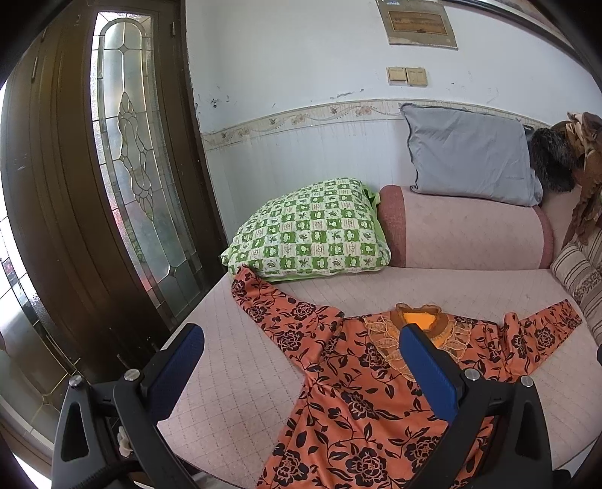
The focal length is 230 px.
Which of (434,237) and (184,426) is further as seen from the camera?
(434,237)

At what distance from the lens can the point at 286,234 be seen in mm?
703

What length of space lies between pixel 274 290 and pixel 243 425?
406 millimetres

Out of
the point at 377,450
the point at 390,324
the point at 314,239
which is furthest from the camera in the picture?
the point at 314,239

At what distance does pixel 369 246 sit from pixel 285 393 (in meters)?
0.46

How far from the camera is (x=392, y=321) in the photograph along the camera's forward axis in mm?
523

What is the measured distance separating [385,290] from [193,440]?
63.0 cm

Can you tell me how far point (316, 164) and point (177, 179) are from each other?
0.65 metres

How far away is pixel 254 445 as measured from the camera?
0.31m

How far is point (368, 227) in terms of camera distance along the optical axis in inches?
26.98

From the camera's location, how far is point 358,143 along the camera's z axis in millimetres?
917

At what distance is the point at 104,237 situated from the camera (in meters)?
0.58

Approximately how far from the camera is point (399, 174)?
0.92 meters

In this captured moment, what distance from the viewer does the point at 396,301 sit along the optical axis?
60.7 centimetres

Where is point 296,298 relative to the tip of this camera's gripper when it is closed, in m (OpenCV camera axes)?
(-0.008, 0.081, 0.516)

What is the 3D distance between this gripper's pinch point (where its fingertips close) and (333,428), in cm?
33.2

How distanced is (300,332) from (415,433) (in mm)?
351

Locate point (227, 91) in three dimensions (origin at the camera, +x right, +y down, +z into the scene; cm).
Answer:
(-37.3, -85.8, 93.1)

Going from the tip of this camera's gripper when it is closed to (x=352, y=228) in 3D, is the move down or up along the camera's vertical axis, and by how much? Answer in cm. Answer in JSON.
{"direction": "up", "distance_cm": 12.2}

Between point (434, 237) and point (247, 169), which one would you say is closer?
point (434, 237)

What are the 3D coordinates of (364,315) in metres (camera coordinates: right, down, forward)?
(0.167, 0.149, 0.571)

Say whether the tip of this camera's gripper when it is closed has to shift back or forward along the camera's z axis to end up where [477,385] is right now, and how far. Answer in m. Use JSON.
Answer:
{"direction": "back", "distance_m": 0.075}

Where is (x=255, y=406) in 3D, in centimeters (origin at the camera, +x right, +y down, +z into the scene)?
(-8.5, 29.0, 37.9)

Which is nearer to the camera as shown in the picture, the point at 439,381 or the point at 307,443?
the point at 439,381

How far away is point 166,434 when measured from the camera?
31.4cm

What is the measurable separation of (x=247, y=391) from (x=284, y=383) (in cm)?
8.1

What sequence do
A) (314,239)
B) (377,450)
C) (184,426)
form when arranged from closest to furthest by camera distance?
1. (377,450)
2. (184,426)
3. (314,239)
